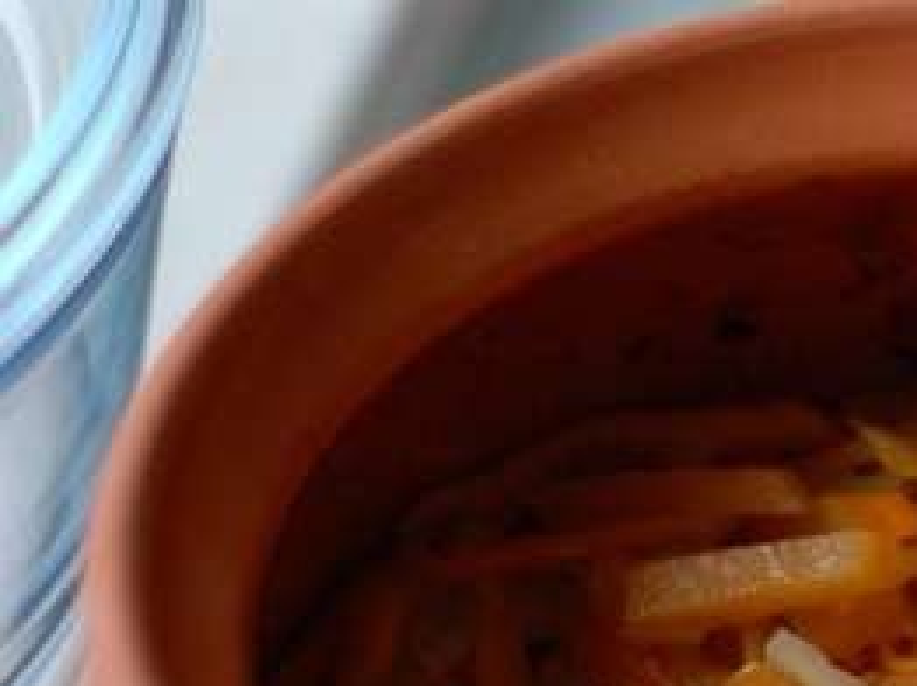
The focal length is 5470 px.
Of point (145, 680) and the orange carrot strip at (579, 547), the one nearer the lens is point (145, 680).
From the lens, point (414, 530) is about 48.3 centimetres away.
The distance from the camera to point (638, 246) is 47.9 centimetres.
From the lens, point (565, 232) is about 46.8 centimetres away.
